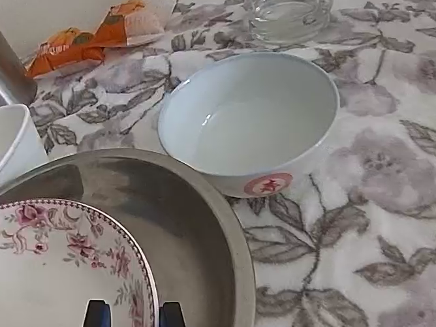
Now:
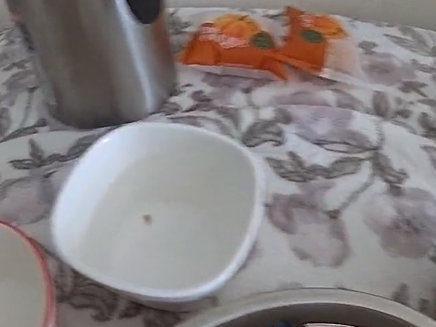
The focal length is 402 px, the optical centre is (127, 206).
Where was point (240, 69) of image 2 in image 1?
[70, 66]
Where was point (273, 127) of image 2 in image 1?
[87, 93]
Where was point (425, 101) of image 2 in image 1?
[226, 24]
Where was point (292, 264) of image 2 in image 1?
hidden
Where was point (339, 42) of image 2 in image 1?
[134, 14]
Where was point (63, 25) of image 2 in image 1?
out of view
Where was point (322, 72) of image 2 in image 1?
[127, 41]
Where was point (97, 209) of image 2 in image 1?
out of view
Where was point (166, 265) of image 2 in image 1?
hidden
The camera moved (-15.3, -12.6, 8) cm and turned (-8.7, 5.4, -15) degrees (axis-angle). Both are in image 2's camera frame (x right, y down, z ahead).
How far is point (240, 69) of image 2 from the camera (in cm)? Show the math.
Same point in image 1: (70, 66)
Lens distortion: too large to triangulate
Depth ≈ 33.3 cm
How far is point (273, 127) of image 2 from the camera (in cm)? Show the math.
Same point in image 1: (87, 93)
Lens distortion: too large to triangulate
Depth ≈ 29.6 cm
